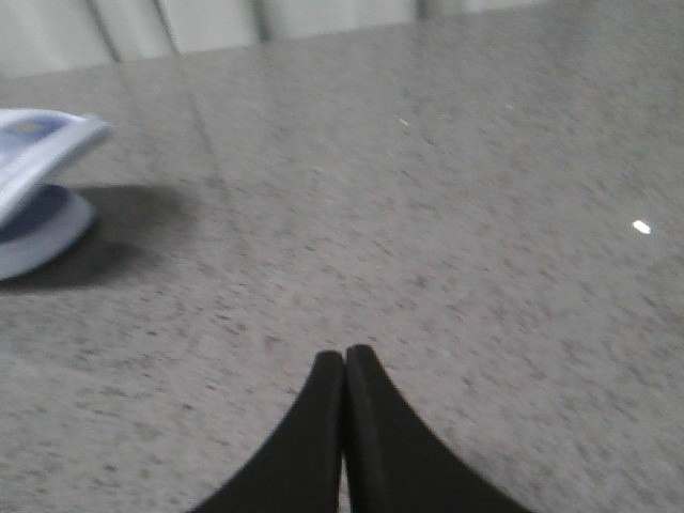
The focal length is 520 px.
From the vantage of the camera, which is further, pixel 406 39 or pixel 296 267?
pixel 406 39

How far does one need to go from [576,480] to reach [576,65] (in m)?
0.316

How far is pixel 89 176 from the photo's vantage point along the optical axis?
1.301ft

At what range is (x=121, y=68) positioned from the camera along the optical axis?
565mm

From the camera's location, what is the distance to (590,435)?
0.187 m

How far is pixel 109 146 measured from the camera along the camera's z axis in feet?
1.406

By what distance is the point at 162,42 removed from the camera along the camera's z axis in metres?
0.568

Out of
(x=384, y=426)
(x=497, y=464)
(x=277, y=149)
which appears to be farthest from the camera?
(x=277, y=149)

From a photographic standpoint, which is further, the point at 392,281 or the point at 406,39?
the point at 406,39

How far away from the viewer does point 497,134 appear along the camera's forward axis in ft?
1.119

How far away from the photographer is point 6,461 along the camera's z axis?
0.221 metres

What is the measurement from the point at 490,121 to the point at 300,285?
18.2cm

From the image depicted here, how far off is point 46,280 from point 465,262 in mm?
240

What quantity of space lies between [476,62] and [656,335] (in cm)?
28.3

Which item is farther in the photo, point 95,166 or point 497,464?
point 95,166

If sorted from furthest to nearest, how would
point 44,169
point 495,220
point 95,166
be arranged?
point 95,166 → point 495,220 → point 44,169

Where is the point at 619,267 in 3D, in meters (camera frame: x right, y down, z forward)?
(0.125, 0.010, 0.241)

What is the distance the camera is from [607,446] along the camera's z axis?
0.183 meters

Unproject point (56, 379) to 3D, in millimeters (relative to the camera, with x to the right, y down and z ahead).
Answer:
(-137, 64, 250)

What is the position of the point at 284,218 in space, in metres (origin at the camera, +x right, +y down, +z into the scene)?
(-0.037, -0.016, 0.315)

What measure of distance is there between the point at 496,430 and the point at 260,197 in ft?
0.673

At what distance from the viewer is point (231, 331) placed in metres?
0.252

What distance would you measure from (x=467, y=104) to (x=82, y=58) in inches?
17.81
